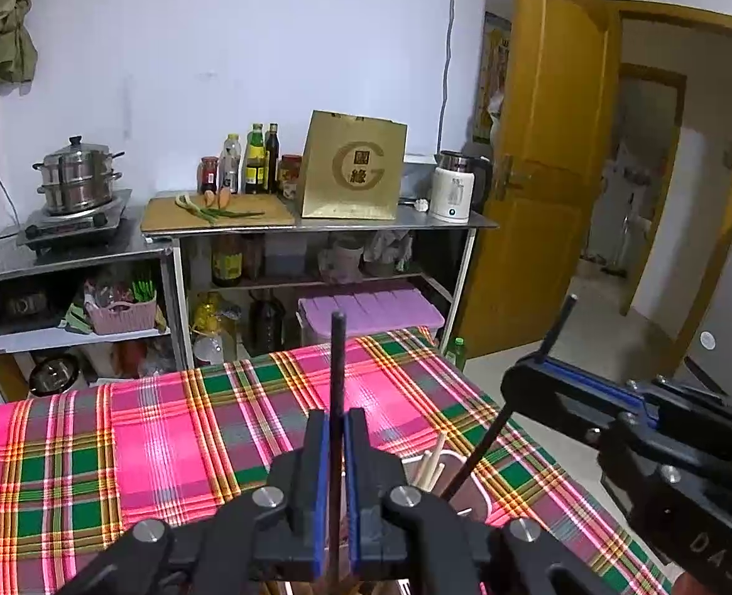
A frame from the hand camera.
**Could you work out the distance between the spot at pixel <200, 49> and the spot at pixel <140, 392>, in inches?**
48.5

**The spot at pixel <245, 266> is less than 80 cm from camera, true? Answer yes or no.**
No

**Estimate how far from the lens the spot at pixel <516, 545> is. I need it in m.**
0.060

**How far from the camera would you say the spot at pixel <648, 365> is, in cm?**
203.5

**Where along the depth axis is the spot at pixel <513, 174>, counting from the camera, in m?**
1.415

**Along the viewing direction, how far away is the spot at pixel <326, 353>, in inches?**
23.6

